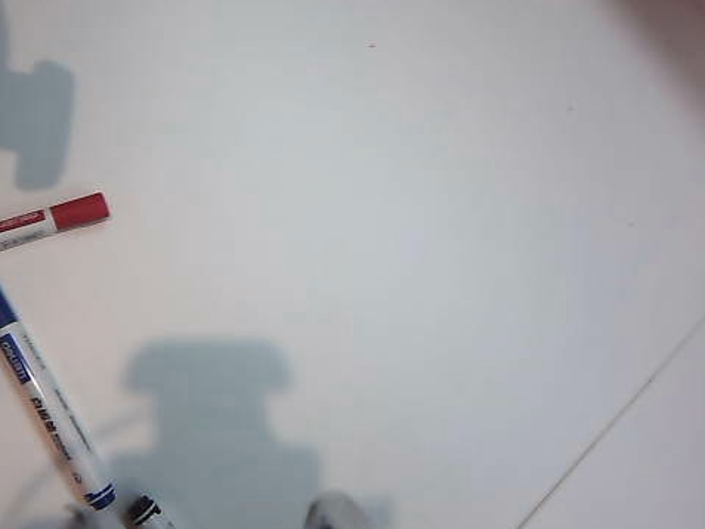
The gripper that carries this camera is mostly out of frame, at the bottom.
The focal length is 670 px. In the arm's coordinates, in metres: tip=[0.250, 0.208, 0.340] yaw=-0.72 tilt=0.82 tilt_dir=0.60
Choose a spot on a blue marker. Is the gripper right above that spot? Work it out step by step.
Blue marker: pixel (70, 441)
Spot straight below the gripper: (119, 432)
Gap right in the picture ≈ -0.027 m
Gap up in the picture ≈ -0.005 m
Picture right, in the arm's axes = (cos(yaw), sin(yaw)) = (cos(-0.72), sin(-0.72)) = (0.752, -0.659)
Picture up, in the arm's axes = (-sin(yaw), cos(yaw)) = (0.659, 0.752)
Move = gap right × picture right + gap up × picture up = -0.027 × (0.752, -0.659) + (-0.005) × (0.659, 0.752) = (-0.024, 0.014) m
Goal = tip + move = (0.250, 0.208) + (-0.024, 0.014) = (0.226, 0.222) m
Length of the move = √((-0.024)² + 0.014²) = 0.028 m
Lined up (within 0.02 m)? 0.028 ≥ 0.02, so no
